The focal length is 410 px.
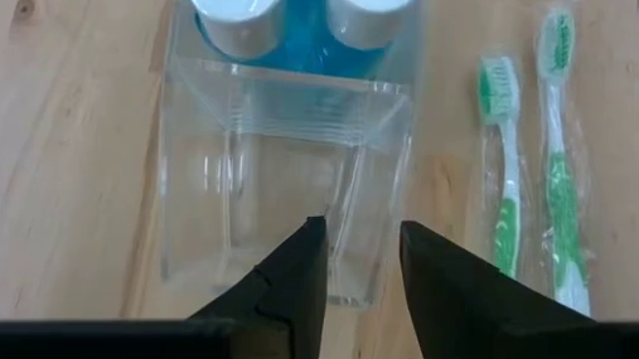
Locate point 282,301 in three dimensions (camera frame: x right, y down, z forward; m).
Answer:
(-0.006, 0.019, 0.065)

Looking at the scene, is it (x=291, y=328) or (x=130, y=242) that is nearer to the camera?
(x=291, y=328)

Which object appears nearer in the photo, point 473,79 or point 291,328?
point 291,328

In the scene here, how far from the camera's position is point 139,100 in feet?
0.608

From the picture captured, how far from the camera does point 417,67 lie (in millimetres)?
194

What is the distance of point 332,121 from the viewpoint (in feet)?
0.636

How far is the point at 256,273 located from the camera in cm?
7.5

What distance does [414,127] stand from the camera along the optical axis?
7.63 inches

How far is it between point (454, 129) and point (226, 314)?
0.161m

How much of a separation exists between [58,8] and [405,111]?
0.168m

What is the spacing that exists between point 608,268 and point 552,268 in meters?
0.028

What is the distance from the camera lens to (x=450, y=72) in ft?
0.641

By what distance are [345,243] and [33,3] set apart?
0.181 metres

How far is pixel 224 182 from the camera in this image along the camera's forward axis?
189 millimetres

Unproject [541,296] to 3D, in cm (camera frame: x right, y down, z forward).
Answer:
(3.6, 1.9, 6.5)

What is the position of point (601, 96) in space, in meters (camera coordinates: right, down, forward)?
(0.141, -0.042, 0.198)

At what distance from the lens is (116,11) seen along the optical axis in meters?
0.188

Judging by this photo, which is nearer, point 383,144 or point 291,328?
point 291,328

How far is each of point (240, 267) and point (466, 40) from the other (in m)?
0.153

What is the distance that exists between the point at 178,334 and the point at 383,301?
0.161 m

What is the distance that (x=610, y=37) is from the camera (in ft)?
0.663
